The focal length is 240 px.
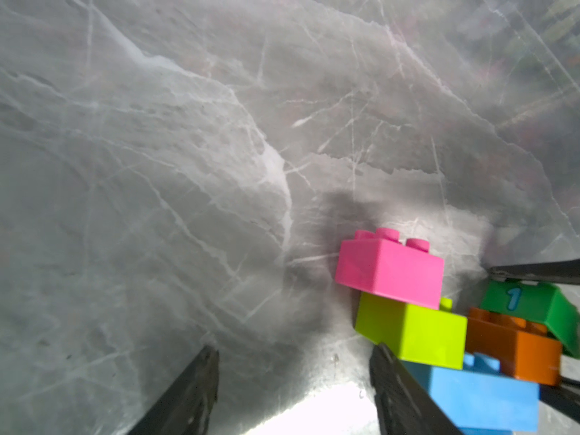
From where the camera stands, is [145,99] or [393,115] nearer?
[145,99]

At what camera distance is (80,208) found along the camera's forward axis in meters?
0.093

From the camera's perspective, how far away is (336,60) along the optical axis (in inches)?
5.11

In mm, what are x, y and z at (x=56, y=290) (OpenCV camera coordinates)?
(-81, 24, 88)

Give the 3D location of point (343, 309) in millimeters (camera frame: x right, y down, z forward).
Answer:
(26, 41, 115)

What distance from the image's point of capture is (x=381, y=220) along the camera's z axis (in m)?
0.126

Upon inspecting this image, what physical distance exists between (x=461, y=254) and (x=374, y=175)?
0.070 m

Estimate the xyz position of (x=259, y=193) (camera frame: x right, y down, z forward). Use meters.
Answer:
(-0.014, -0.010, 0.111)

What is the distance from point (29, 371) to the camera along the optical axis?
84mm

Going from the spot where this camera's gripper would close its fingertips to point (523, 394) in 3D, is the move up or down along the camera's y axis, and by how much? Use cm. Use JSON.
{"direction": "down", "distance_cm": 1.8}

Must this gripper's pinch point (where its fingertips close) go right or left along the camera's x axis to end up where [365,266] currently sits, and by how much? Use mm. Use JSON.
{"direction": "right", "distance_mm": 26}

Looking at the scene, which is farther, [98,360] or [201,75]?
[201,75]

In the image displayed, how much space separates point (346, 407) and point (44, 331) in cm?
12.1

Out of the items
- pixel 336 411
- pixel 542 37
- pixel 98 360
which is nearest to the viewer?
pixel 98 360

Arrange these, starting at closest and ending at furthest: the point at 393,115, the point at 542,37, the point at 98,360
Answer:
1. the point at 98,360
2. the point at 393,115
3. the point at 542,37

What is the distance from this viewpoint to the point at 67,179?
0.092 meters

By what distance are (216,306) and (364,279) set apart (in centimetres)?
6.1

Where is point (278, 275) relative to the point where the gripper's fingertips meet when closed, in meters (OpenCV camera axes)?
(-0.009, -0.027, 0.014)

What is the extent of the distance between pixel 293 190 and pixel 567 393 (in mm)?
147

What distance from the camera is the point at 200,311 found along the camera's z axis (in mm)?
99

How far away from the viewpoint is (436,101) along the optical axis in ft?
0.482

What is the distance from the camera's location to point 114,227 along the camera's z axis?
95mm

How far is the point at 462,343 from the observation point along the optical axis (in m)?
0.093

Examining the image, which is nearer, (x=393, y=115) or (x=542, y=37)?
(x=393, y=115)

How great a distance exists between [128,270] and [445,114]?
0.184 m

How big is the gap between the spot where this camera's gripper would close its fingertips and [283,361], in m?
0.015

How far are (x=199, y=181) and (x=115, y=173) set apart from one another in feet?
0.098
